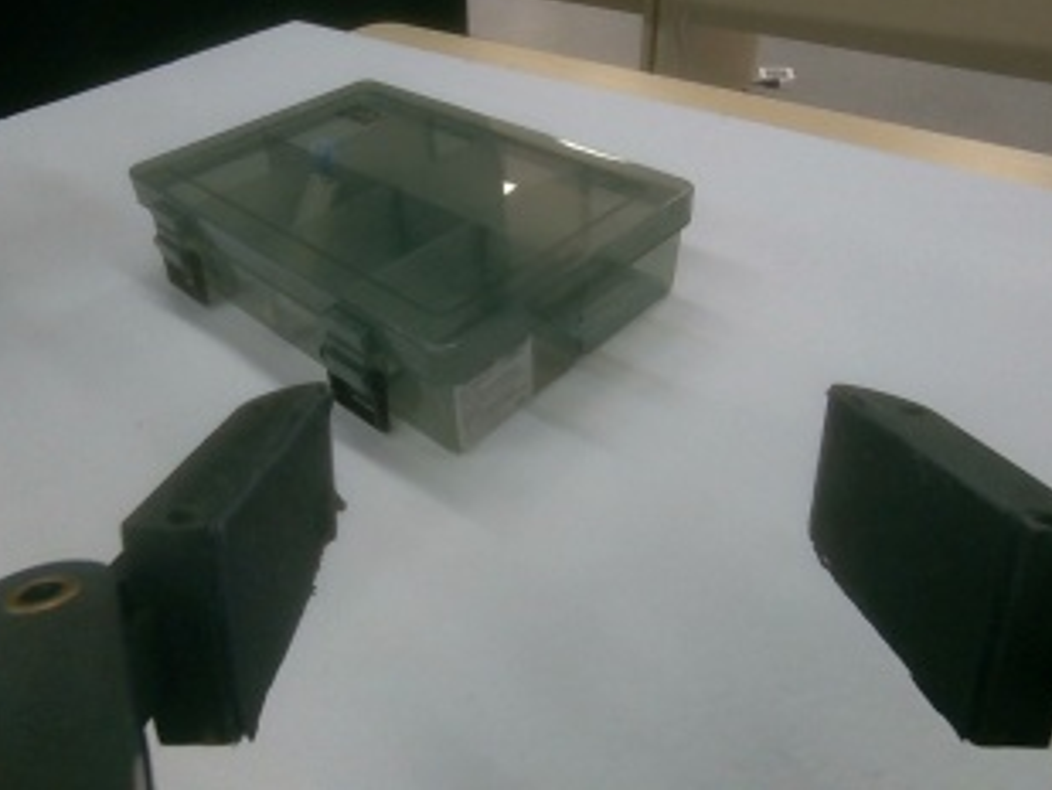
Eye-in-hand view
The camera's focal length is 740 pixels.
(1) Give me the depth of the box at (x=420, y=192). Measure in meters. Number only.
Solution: 0.301
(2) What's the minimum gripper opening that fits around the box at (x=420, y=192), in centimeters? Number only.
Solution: 21.5
